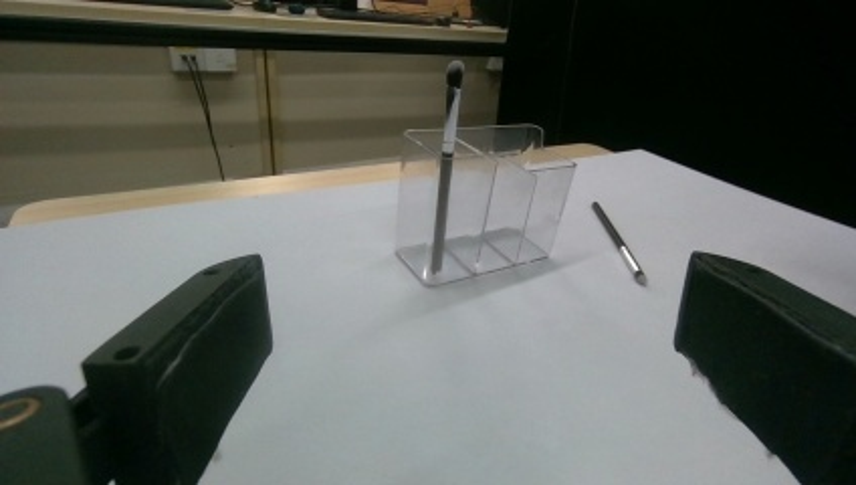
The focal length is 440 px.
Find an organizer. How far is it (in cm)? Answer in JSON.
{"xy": [505, 203], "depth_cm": 31.8}
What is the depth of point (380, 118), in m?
1.681
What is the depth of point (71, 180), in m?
1.217
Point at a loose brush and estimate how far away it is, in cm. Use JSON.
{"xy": [618, 243], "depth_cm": 41.2}
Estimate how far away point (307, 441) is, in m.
0.208
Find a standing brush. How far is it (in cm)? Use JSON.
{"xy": [445, 168], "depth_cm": 27.7}
